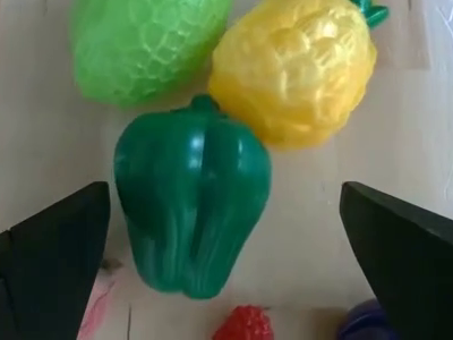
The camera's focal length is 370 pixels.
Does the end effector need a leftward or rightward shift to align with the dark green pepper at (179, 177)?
Left.
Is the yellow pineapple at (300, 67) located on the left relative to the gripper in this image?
No.
